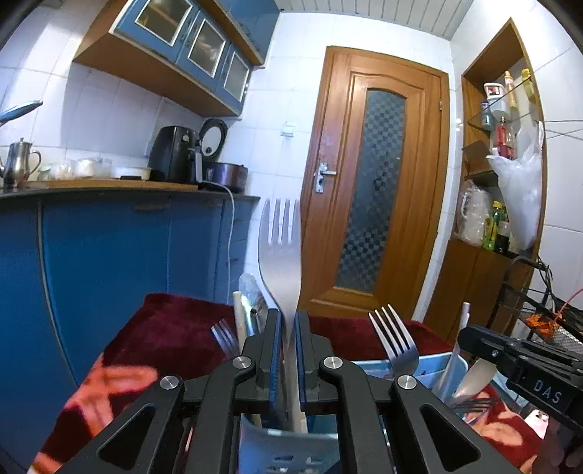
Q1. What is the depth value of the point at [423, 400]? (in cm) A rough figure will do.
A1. Around 5 centimetres

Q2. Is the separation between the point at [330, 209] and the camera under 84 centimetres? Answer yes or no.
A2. No

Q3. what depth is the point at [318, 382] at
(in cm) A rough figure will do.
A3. Around 7 centimetres

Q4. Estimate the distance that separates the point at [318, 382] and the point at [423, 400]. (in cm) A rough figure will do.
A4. Around 4 centimetres

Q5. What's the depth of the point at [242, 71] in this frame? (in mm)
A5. Around 1227 millimetres

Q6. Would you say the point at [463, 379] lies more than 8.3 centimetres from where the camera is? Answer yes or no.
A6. Yes

